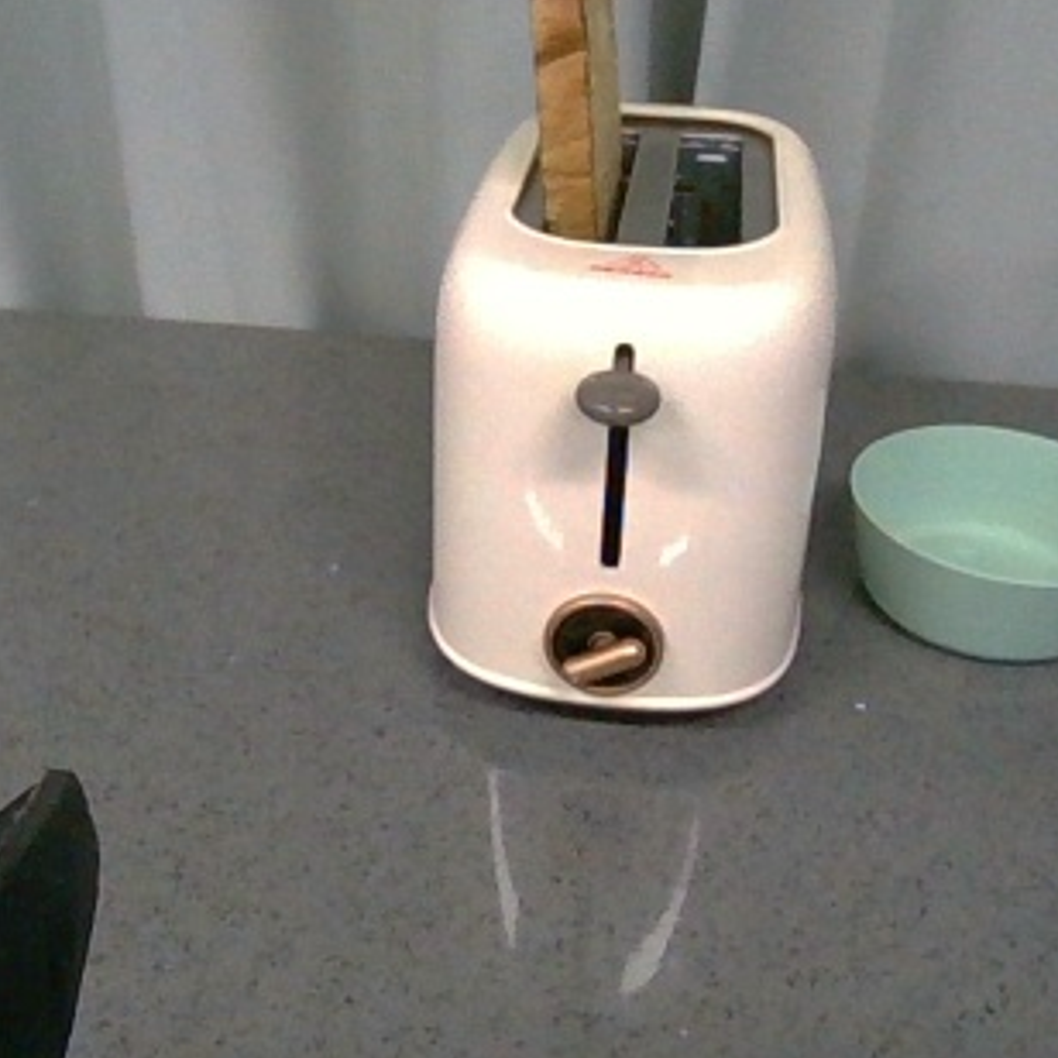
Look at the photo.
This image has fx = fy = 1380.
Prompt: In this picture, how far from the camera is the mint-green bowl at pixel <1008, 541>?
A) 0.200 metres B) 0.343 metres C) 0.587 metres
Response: C)

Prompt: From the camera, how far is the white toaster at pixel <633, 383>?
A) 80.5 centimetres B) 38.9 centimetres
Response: B)

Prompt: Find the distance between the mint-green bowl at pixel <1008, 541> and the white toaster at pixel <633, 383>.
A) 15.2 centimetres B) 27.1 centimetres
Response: B)

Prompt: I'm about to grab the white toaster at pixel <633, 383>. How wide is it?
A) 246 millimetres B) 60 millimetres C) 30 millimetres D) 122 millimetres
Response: D)

